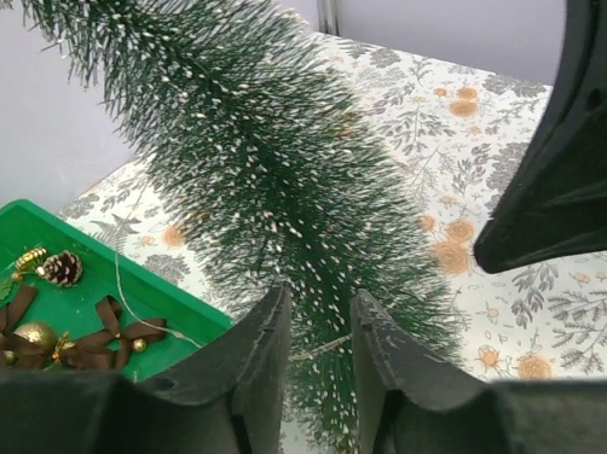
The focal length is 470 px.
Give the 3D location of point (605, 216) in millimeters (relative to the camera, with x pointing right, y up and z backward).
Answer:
(122, 4, -183)

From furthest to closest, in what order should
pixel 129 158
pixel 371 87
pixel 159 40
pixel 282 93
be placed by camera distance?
pixel 371 87
pixel 129 158
pixel 282 93
pixel 159 40

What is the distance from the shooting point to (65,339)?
1.525 feet

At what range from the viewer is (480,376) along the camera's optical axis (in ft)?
1.309

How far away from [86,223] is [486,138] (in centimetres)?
53.3

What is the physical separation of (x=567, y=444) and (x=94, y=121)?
0.686 m

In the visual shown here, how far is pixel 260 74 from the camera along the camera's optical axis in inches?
6.74

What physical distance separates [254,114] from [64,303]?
0.441 meters

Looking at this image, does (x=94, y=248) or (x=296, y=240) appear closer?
(x=296, y=240)

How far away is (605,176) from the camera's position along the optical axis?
0.575ft

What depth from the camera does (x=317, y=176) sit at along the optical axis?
18.7 centimetres

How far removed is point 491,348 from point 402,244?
10.42 inches

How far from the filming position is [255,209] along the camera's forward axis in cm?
18.7

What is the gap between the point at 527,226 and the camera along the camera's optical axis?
188 mm

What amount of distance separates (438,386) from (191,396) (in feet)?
0.123

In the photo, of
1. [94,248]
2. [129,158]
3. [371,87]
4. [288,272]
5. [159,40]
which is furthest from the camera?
[371,87]

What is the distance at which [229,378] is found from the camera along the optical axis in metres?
0.078

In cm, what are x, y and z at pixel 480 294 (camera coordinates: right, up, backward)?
(17.5, -6.6, -45.6)

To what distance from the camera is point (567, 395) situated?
3.2cm

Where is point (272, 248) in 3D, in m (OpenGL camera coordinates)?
(-0.013, -0.009, -0.196)

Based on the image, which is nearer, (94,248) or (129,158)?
(94,248)

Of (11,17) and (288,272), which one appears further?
(11,17)

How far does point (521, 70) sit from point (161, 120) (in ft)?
2.348
